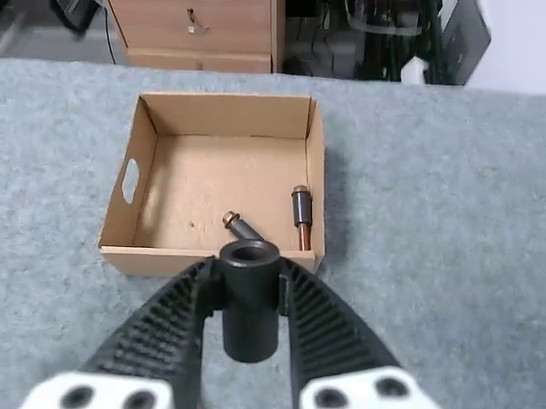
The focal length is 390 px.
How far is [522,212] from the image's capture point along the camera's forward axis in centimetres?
37.9

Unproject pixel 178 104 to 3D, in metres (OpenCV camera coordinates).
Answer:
(-0.092, -0.100, 0.404)

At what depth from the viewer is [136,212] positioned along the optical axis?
39.2cm

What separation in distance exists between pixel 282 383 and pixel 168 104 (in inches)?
11.41

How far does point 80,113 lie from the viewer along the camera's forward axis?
459 millimetres

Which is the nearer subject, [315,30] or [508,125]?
[508,125]

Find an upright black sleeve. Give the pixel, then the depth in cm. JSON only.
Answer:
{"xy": [249, 320], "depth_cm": 12.6}

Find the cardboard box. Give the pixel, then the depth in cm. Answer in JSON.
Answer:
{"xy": [154, 259], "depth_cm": 33.4}

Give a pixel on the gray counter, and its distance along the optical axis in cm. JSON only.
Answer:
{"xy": [444, 213], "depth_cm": 38.3}

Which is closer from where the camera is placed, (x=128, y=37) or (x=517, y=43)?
(x=517, y=43)

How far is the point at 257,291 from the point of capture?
0.395 feet

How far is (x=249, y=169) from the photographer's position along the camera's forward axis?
0.41 m

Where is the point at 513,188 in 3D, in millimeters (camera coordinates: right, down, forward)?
(247, -11, 391)

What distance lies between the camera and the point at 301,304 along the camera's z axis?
10.5 cm

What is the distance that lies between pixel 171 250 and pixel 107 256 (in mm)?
57

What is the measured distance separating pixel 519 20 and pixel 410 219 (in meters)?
0.52

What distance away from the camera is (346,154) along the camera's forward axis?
421mm

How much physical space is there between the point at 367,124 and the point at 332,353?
0.38 meters

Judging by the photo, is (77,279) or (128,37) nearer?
(77,279)

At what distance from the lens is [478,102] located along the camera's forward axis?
43.9 cm
